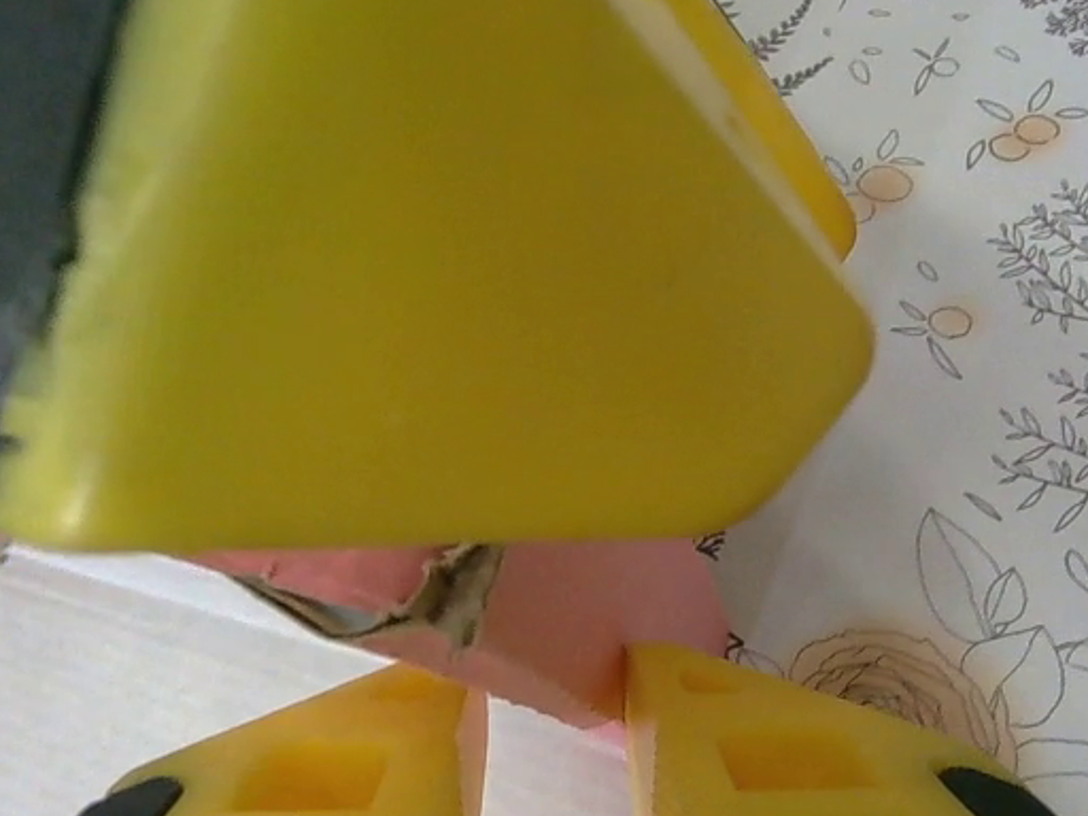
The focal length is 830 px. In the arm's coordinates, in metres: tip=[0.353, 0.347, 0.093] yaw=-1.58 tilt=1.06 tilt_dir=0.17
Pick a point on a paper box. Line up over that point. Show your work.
Paper box: pixel (564, 634)
Spot straight below the gripper: (556, 683)
Gap right in the image ≈ 0.004 m
Gap up in the image ≈ 0.002 m
Image right, in the arm's axes = (cos(yaw), sin(yaw)) = (cos(-1.58), sin(-1.58)) = (-0.009, -1.000)
Image up, in the arm's axes = (-sin(yaw), cos(yaw)) = (1.000, -0.009)
Move = gap right · image right + gap up · image up = 0.004 · (-0.009, -1.000) + 0.002 · (1.000, -0.009) = (0.002, -0.004) m
Goal = tip + move = (0.353, 0.347) + (0.002, -0.004) = (0.355, 0.343) m
Length of the move = √(0.002² + (-0.004)²) = 0.004 m
Lined up already (within 0.02 m)? 0.004 < 0.02, so yes
